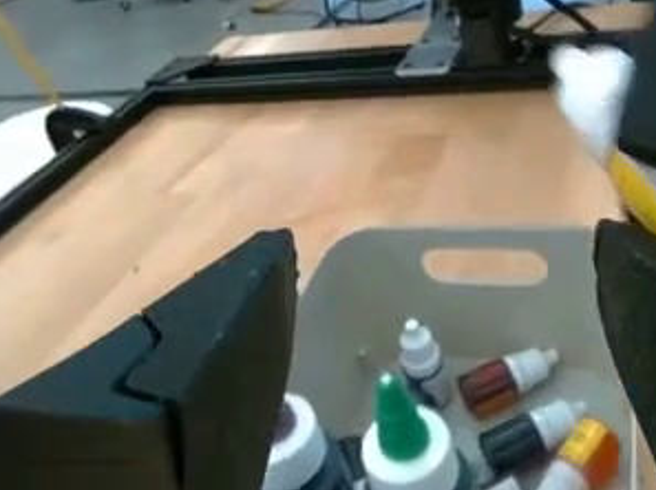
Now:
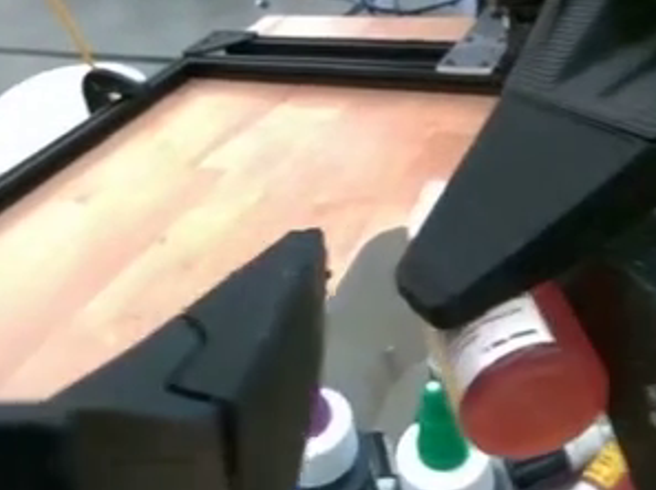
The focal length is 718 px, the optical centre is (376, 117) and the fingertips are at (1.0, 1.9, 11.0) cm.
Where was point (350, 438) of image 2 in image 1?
[316, 441]
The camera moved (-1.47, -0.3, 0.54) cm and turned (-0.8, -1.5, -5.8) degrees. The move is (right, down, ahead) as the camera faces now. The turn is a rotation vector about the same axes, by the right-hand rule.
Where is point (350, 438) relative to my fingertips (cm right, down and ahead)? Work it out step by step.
In image 1: (316, 441)
Lens distortion: small
With the camera's turn undone = (316, 441) rotated by (0.8, 1.5, 5.8) degrees = (304, 422)
Parallax in x = 304 - 350 = -46 px
Pixels from centre = 304 - 376 = -72 px
Depth = (focal length · move right - pixels from centre · move ahead) / parallax = (718 · (-1.47) - (-72) · 0.54) / (-46) = (-1055.46 - (-38.88)) / (-46) = -1016.58 / (-46) = 22.1 cm
Right of the camera = (x - centre x) · depth / focal length = (350 - 376) · 22.1 / 718 = -0.8 cm
Down from the camera = (y - centre y) · depth / focal length = (438 - 117) · 22.1 / 718 = 9.9 cm
Offset = (right, down, depth) - fingertips = (-0.8, 9.9, 22.1) - (1.0, 1.9, 11.0) = (-1.8, 8.0, 11.1) cm
Between the fingers? no
